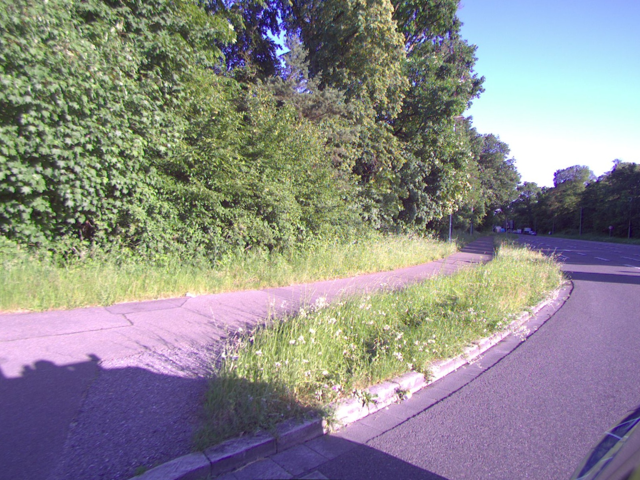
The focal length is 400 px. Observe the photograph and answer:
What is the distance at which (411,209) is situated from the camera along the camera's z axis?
21478 mm

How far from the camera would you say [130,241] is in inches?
353

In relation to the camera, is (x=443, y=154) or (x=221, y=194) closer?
(x=221, y=194)

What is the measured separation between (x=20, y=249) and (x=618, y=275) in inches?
709

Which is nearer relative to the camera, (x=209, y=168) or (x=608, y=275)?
(x=209, y=168)

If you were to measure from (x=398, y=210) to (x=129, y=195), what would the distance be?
12718 millimetres

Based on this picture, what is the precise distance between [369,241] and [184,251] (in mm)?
8406

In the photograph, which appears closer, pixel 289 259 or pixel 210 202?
pixel 210 202

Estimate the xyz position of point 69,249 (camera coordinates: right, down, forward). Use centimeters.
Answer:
(-546, 21, 839)

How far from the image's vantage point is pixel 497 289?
7.97 metres

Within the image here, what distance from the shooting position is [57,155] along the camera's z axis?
22.7 feet

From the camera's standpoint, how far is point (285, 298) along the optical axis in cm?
768

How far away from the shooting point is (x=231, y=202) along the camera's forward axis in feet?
33.3

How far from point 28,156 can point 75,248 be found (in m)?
2.16

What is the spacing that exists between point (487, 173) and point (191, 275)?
73.9m

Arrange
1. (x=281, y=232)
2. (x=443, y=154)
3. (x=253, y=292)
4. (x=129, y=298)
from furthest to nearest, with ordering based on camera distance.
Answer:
(x=443, y=154) → (x=281, y=232) → (x=253, y=292) → (x=129, y=298)

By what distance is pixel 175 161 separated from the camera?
31.1 feet

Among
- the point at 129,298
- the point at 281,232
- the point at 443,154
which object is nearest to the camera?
the point at 129,298

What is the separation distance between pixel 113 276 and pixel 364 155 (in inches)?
576

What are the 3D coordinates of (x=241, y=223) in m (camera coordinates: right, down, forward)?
(-2.05, -0.41, 10.15)

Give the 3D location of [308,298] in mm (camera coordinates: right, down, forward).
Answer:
(-237, 1089, 7766)

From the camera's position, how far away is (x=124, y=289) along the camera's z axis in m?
6.79

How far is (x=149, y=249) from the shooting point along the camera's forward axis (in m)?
8.64
